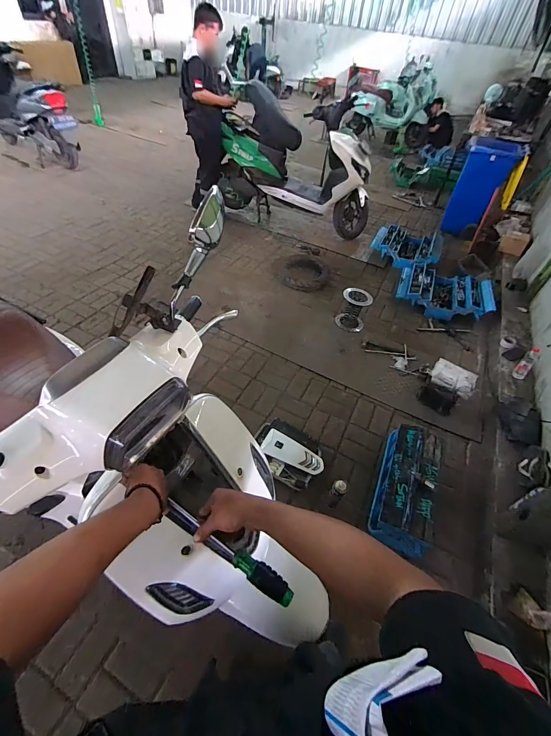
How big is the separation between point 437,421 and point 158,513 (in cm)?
185.7

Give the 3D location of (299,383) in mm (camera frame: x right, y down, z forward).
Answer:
(151, 99, 2049)

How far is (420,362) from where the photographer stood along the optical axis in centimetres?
217.5

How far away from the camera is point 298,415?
1.871 meters

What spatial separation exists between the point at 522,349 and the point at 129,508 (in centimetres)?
278.9

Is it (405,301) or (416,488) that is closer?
(416,488)

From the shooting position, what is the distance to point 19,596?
29.8 centimetres

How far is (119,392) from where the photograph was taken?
548 mm

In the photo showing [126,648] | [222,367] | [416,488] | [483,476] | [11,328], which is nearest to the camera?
[11,328]

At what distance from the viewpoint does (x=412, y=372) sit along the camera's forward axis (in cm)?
216.8

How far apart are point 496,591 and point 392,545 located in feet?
1.273

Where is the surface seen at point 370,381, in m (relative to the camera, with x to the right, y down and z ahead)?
(0.660, 0.093, 2.224)

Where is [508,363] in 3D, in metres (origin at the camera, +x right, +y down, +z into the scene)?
(1.509, -0.028, 2.074)

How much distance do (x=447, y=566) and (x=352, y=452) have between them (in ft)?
2.032

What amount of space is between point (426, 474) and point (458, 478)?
190 millimetres

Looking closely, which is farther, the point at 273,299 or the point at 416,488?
the point at 273,299

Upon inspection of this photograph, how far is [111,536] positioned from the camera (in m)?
0.397

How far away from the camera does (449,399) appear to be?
1917 millimetres

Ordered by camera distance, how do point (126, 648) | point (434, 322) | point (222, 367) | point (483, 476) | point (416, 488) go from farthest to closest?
point (434, 322) > point (222, 367) > point (483, 476) > point (416, 488) > point (126, 648)

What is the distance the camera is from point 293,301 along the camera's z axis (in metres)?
2.679

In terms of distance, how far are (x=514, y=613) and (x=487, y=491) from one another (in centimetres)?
51.9

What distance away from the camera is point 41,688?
1.046m

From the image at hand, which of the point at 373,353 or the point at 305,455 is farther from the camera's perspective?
the point at 373,353
